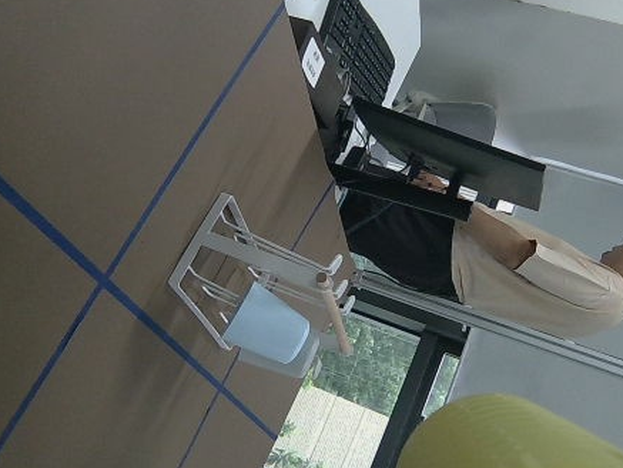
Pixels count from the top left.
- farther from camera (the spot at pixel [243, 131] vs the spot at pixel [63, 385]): spot at pixel [243, 131]
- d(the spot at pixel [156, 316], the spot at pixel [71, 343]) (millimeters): 137
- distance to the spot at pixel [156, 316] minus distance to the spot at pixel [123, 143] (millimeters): 150
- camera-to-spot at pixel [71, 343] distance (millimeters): 646
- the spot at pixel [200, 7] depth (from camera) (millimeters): 663
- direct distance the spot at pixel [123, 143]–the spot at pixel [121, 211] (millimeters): 70
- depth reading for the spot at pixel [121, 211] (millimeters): 653
